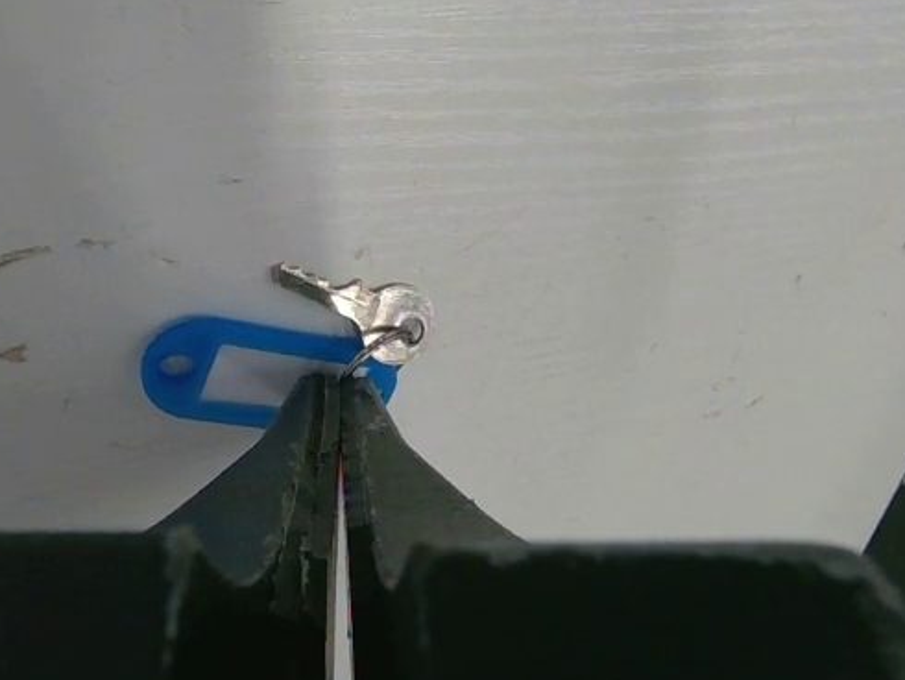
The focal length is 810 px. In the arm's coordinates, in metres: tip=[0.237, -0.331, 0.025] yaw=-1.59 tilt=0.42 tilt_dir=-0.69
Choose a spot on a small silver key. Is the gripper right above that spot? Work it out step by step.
Small silver key: pixel (386, 307)
Going straight down, the gripper lands at: (334, 374)
Gap right in the picture ≈ 0.010 m
Gap up in the picture ≈ 0.013 m
Picture right, in the arm's axes = (cos(yaw), sin(yaw)) = (cos(-1.59), sin(-1.59)) = (-0.019, -1.000)
Picture up, in the arm's axes = (-sin(yaw), cos(yaw)) = (1.000, -0.019)
Move = gap right × picture right + gap up × picture up = 0.010 × (-0.019, -1.000) + 0.013 × (1.000, -0.019) = (0.013, -0.010) m
Goal = tip + move = (0.237, -0.331) + (0.013, -0.010) = (0.250, -0.341) m
Distance to move = √(0.013² + (-0.010)²) = 0.016 m
Lined up (within 0.02 m)? 0.016 < 0.02, so yes
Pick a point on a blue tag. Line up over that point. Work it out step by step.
Blue tag: pixel (185, 346)
Going straight down, the gripper lands at: (334, 374)
Gap right in the picture ≈ -0.027 m
Gap up in the picture ≈ 0.012 m
Picture right, in the arm's axes = (cos(yaw), sin(yaw)) = (cos(-1.59), sin(-1.59)) = (-0.019, -1.000)
Picture up, in the arm's axes = (-sin(yaw), cos(yaw)) = (1.000, -0.019)
Move = gap right × picture right + gap up × picture up = -0.027 × (-0.019, -1.000) + 0.012 × (1.000, -0.019) = (0.013, 0.027) m
Goal = tip + move = (0.237, -0.331) + (0.013, 0.027) = (0.250, -0.304) m
Distance to move = √(0.013² + 0.027²) = 0.030 m
Lined up before moving (within 0.02 m)? 0.030 ≥ 0.02, so no
